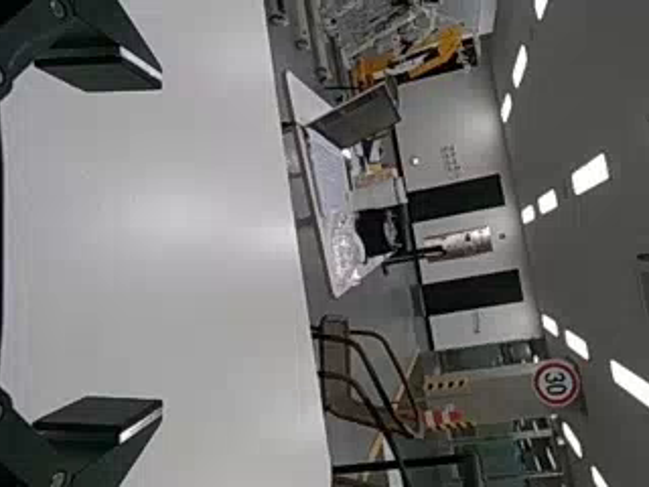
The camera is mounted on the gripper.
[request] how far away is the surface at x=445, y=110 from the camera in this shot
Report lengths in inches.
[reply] The surface at x=445, y=110 sits about 332in away.
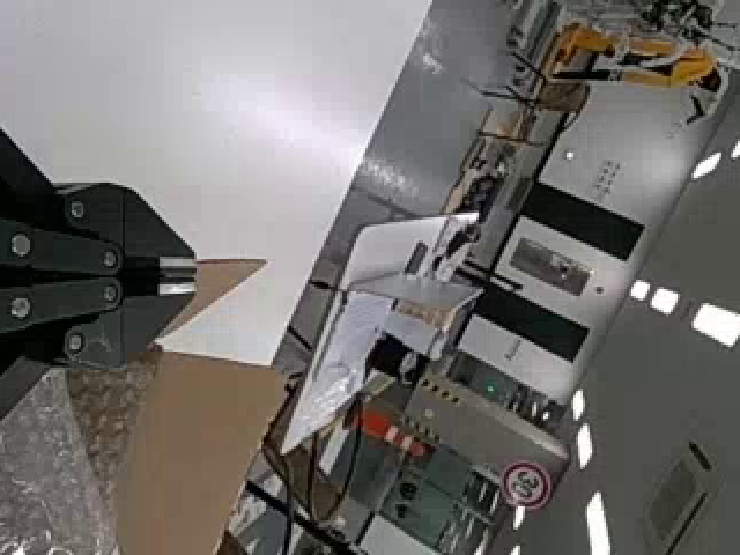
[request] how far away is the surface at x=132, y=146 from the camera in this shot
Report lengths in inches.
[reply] The surface at x=132, y=146 sits about 13in away.
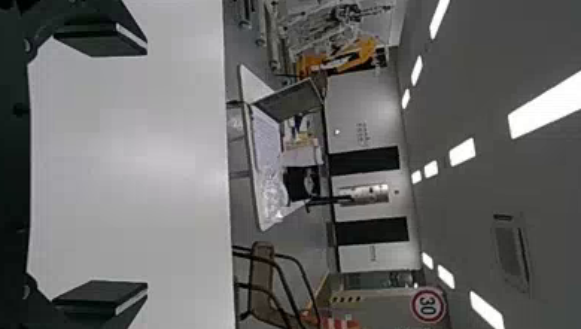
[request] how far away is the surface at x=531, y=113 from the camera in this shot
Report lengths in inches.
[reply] The surface at x=531, y=113 sits about 114in away.
